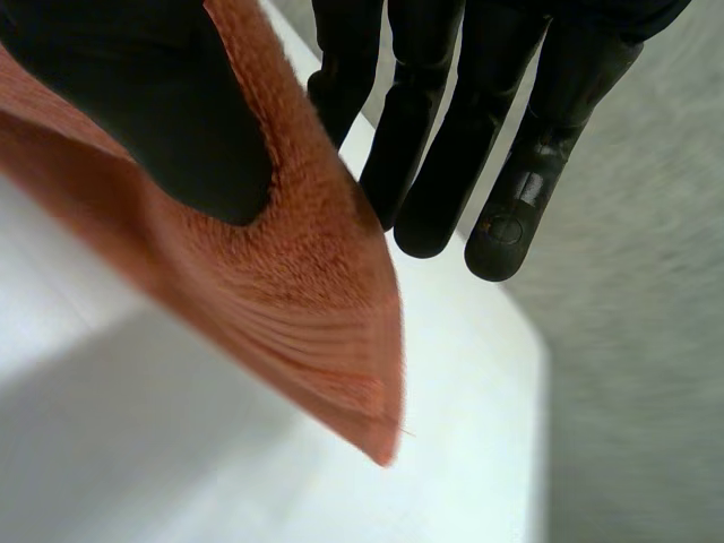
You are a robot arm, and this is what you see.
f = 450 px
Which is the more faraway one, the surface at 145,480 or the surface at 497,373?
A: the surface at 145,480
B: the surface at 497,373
B: the surface at 497,373
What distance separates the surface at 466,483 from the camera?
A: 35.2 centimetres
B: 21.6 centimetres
A: 35.2 centimetres
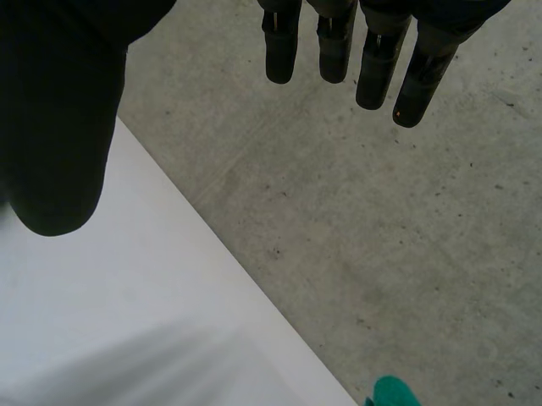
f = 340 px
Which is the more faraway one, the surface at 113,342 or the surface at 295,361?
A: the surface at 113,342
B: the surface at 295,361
B: the surface at 295,361
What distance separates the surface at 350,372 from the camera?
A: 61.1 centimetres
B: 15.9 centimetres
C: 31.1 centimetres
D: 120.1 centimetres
A: 61.1 centimetres
